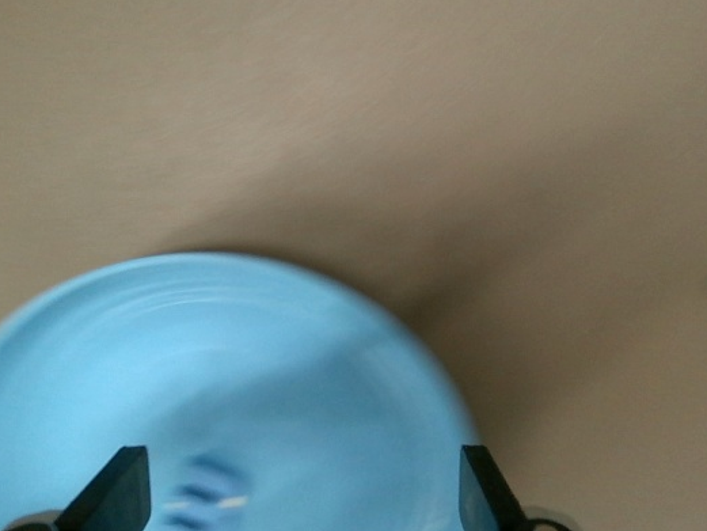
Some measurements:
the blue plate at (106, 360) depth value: 19.7cm
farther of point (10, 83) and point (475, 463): point (10, 83)
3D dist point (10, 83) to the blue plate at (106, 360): 10.8cm
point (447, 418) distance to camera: 18.9cm
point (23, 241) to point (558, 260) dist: 20.8cm
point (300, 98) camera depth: 19.5cm
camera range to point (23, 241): 19.6cm
